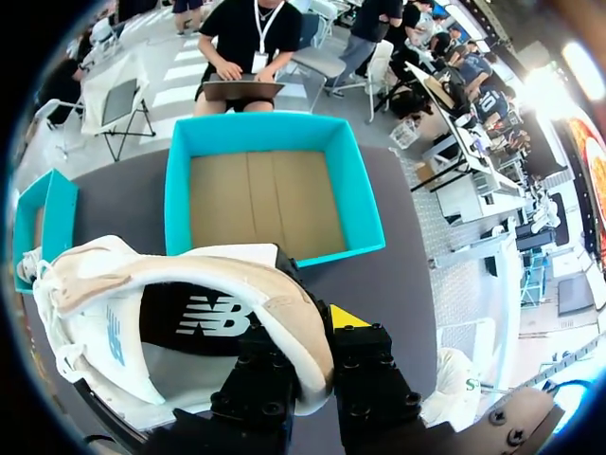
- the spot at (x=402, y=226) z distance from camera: 58.6 cm
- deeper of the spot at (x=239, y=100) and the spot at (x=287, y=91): the spot at (x=287, y=91)
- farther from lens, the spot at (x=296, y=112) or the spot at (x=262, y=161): the spot at (x=296, y=112)
